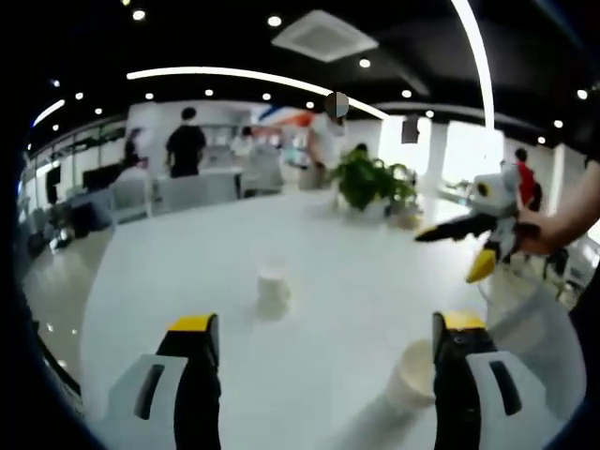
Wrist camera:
**Question:** The white table at column 159, row 281 — depth?
**Answer:** Approx. 36.6cm.

**Question:** How far into the scene is the potted green plant at column 370, row 183, counting from the camera?
**Answer:** Approx. 75.9cm.

**Question:** Please report the distance between the lens and pixel column 215, row 291.
**Answer:** Approx. 38.0cm.

**Question:** Pixel column 375, row 375 further away than pixel column 206, row 156?
**Answer:** No.

**Question:** closer to camera: pixel column 398, row 276 or pixel column 327, row 129?
**Answer:** Pixel column 398, row 276.

